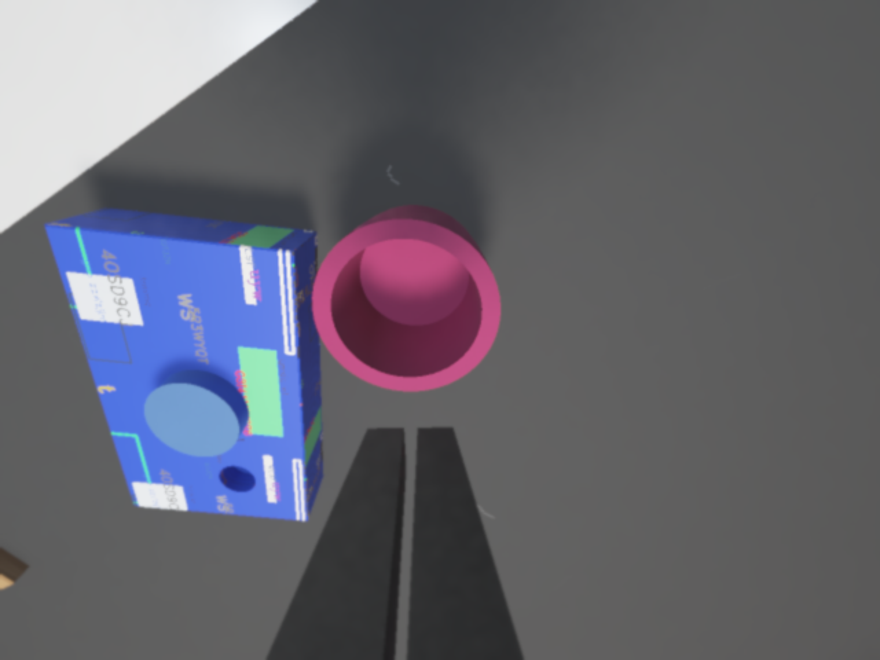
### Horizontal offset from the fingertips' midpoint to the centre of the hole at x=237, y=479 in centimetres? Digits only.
9.7

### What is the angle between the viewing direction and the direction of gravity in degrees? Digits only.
27

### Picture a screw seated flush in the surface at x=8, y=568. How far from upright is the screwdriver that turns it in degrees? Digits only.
89

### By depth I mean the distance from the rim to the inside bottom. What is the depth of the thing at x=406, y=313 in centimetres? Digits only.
3.0

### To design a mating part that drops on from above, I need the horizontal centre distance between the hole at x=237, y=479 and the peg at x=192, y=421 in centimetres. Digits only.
3.3

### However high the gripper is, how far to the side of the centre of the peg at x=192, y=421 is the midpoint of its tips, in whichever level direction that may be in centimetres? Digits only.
8.1

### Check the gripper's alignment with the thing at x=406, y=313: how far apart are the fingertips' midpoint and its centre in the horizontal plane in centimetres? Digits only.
0.9

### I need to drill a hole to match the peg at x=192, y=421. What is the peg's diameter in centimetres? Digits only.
3.0

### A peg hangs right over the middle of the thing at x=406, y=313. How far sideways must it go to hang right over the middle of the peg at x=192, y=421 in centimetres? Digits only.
8.1

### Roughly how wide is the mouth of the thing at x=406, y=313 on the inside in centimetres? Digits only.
4.1

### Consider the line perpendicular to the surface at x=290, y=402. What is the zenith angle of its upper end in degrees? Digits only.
0

